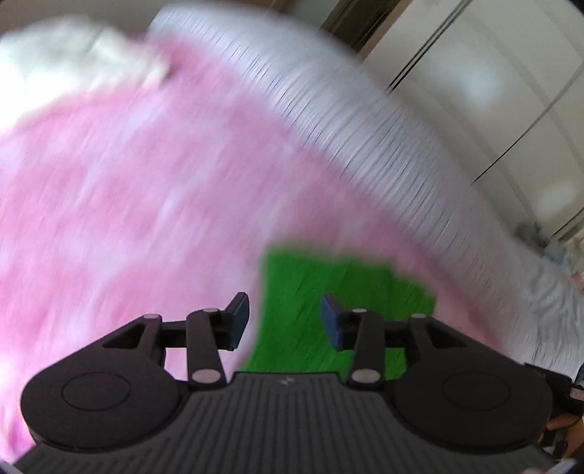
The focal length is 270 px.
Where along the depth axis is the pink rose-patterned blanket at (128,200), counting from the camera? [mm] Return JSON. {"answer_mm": 246}
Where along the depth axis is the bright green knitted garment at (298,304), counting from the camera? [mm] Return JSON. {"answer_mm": 284}
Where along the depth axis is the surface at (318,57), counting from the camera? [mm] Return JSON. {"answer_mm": 484}
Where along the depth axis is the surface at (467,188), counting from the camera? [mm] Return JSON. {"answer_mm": 511}
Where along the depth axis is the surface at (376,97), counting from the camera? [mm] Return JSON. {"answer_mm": 523}
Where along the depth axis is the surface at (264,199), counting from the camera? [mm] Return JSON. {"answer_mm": 350}
